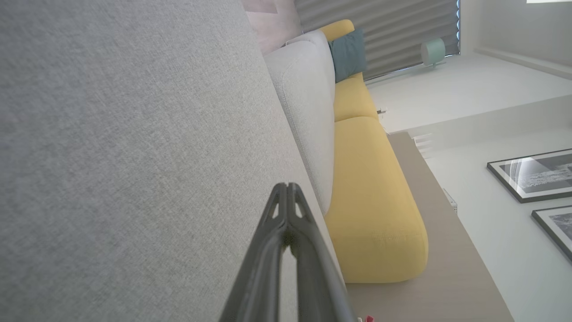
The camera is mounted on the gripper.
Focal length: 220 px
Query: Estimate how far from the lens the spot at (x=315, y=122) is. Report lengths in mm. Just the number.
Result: 764
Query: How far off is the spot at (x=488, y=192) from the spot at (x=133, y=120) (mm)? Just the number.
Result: 1956
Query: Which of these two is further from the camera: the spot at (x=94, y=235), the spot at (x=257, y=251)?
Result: spot at (x=94, y=235)
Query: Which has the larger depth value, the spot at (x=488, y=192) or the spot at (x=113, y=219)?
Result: spot at (x=488, y=192)
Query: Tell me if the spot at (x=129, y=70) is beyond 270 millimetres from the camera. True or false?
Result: False
